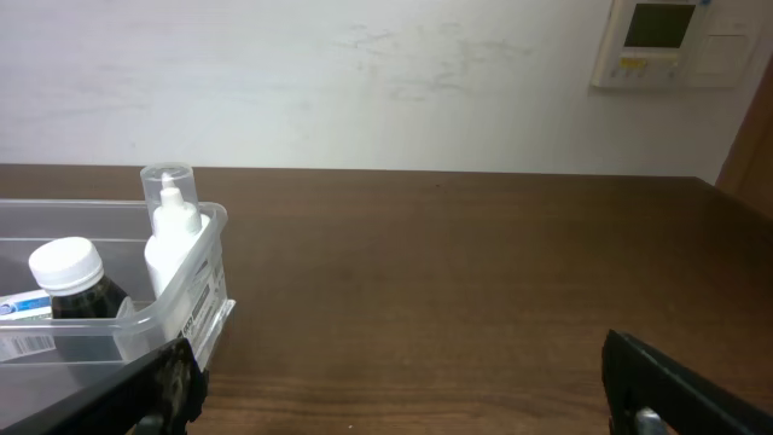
Q: How far across, left or right, is the container located at (44, 375) from the jaws?
A: Left by 0.188 meters.
Q: How far forward until the jaws are level with the container located at (44, 375)?
A: 0.086 meters.
